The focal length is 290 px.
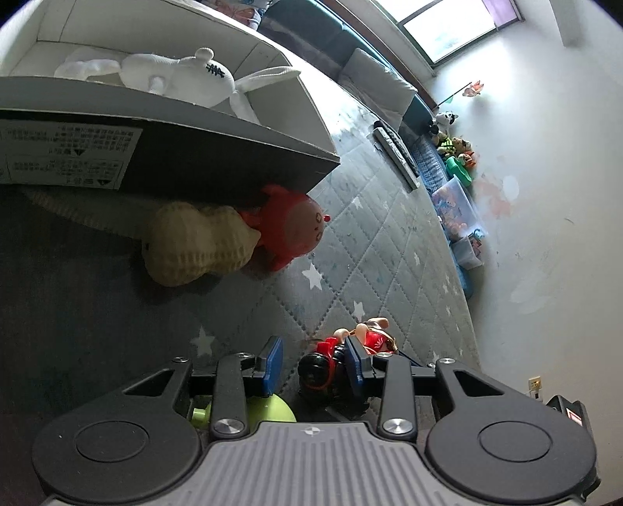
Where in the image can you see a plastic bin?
[455,202]

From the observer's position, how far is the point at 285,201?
0.627 feet

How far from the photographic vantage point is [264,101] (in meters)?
0.27

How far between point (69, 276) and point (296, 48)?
1.87 m

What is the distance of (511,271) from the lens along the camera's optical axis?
5.485ft

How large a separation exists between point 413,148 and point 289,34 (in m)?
1.35

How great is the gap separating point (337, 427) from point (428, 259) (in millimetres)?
459

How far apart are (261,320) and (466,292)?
1903mm

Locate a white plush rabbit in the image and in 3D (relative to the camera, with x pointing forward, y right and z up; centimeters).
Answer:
(182, 74), at (16.8, -10.2, 15.5)

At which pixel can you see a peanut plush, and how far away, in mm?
[194,241], 137 mm

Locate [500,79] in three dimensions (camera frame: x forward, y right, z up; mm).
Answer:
(1758, 1682, 1759)

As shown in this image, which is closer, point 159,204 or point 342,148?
point 159,204

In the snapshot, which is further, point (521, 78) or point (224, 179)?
point (521, 78)

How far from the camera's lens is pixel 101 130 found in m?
0.09

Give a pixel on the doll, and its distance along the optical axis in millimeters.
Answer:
(331, 366), 152 millimeters

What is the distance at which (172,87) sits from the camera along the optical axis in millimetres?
170

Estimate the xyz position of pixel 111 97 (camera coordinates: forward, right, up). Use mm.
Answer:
(84, -88, 76)

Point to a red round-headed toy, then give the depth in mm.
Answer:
(291, 229), 192 mm

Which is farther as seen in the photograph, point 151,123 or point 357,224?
point 357,224

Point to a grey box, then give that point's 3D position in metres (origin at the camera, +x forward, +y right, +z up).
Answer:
[175,113], at (0.109, -0.065, 0.075)

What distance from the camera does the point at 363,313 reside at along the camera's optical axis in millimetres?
278

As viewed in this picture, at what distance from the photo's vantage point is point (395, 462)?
0.162ft

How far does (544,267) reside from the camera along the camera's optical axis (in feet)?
4.88
